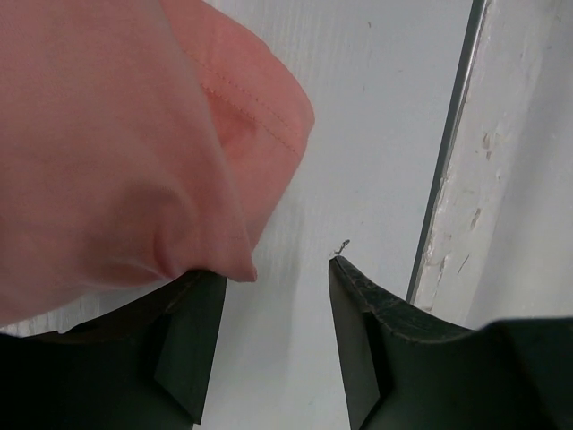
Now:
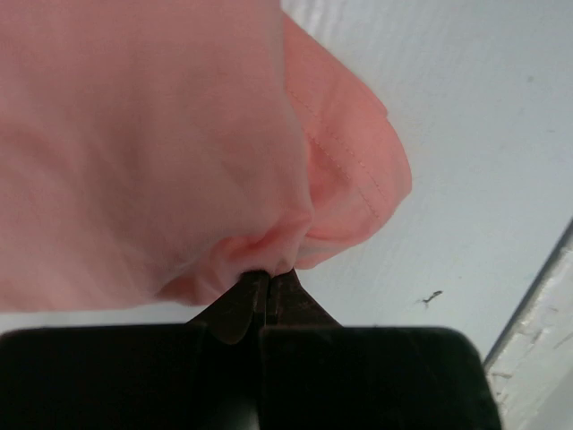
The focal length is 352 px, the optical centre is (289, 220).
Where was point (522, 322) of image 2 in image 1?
[427, 254]
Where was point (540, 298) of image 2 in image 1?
[435, 228]
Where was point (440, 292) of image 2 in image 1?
[348, 241]
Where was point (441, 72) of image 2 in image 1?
[289, 22]
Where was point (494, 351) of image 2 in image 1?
[412, 288]
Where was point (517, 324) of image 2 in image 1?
[424, 257]
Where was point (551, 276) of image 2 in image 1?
[438, 206]
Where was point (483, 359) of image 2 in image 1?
[404, 298]
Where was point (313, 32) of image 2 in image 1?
out of view
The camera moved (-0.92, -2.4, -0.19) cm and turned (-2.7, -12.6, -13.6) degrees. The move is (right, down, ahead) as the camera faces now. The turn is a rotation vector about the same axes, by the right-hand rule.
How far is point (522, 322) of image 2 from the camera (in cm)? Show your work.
Match in image 1: (427, 254)
Lens distortion: small
With the camera's turn undone = (427, 254) rotated by (2.7, 12.6, 13.6) degrees = (513, 285)
Shift in y = 285 - 322 = -37 px
Pixels from centre = 285 - 220 = 65 px
Depth = (focal length * move down - pixels from centre * move ahead) / shift = (352 * (-2.4) - 65 * (-0.19)) / (-37) = (-844.8 - (-12.35)) / (-37) = -832.45 / (-37) = 22.5 cm
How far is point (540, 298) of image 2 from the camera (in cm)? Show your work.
Match in image 1: (435, 228)
Lens distortion: small
With the camera's turn undone = (435, 228) rotated by (2.7, 12.6, 13.6) degrees = (530, 260)
Shift in y = 260 - 298 = -38 px
Pixels from centre = 260 - 220 = 40 px
Depth = (focal length * move down - pixels from centre * move ahead) / shift = (352 * (-2.4) - 40 * (-0.19)) / (-38) = (-844.8 - (-7.6)) / (-38) = -837.2 / (-38) = 22.0 cm
